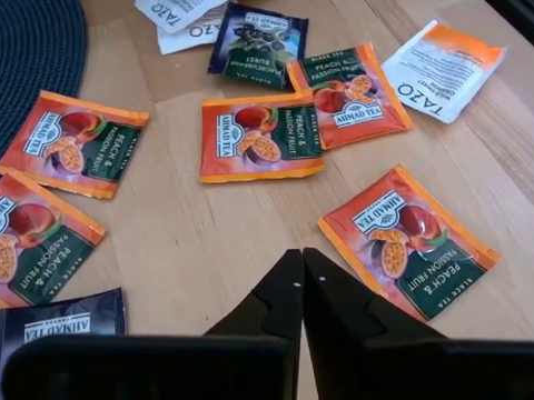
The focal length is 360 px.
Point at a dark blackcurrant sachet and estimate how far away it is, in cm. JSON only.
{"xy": [260, 42], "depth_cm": 26.7}
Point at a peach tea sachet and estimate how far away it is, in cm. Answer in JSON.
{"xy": [416, 257], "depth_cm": 19.2}
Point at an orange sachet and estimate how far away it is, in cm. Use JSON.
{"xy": [362, 115], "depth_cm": 23.5}
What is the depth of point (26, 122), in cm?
23.5
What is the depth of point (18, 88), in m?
0.258
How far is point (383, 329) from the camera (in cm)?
6.0
